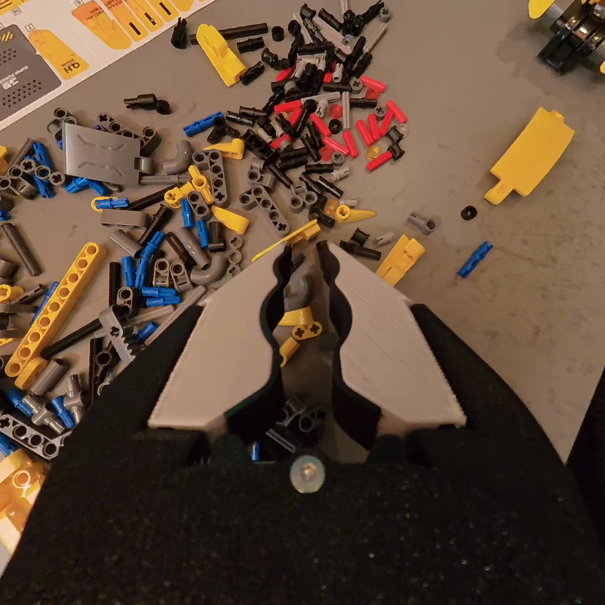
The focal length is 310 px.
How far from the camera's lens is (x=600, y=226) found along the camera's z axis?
17.2 cm

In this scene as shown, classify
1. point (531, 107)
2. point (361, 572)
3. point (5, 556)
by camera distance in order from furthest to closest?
point (531, 107) → point (5, 556) → point (361, 572)

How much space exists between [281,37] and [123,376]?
0.673 feet

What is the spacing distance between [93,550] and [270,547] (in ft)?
0.081

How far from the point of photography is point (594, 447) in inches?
8.76

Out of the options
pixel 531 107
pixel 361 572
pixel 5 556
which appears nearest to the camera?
pixel 361 572

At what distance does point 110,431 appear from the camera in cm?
6.5

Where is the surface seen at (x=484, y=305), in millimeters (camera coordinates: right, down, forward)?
(100, 0, 167)

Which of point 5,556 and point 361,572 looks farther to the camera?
point 5,556

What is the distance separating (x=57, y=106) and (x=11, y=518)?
20.7cm

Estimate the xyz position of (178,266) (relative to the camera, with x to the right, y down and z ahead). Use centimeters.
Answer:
(-6.3, -2.0, 16.0)

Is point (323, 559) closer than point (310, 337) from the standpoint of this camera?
Yes

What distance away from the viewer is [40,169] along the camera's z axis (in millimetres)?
159

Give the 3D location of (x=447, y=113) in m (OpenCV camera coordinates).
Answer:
(0.088, -0.115, 0.175)

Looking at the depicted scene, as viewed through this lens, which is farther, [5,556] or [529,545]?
[5,556]

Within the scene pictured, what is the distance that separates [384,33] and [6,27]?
0.225m

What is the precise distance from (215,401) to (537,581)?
59mm

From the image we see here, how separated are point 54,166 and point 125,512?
0.630 feet

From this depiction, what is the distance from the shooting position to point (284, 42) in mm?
176

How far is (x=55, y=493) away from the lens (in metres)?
0.057

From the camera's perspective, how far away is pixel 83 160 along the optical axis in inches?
5.93

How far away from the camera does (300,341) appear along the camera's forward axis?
164 mm

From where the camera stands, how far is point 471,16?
18.0 cm
